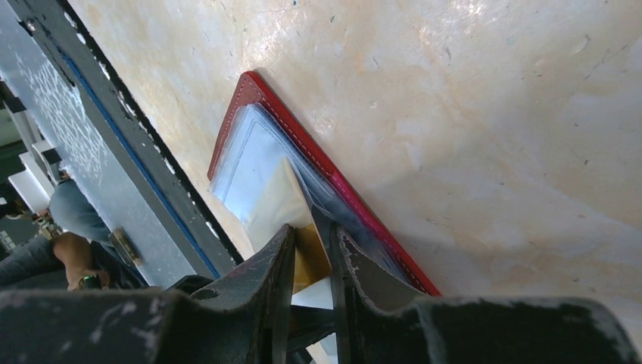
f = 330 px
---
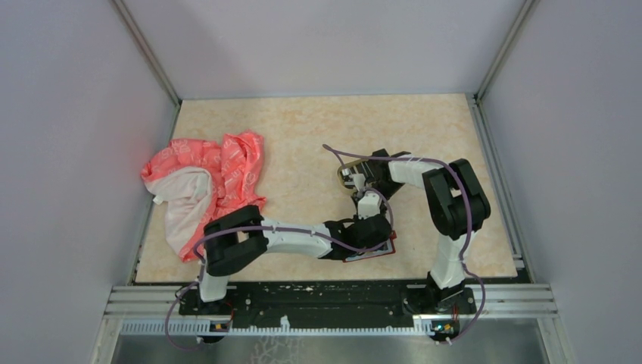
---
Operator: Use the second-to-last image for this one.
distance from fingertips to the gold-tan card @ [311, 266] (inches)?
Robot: 0.6 inches
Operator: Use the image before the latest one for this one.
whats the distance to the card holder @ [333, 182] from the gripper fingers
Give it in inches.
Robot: 1.1 inches
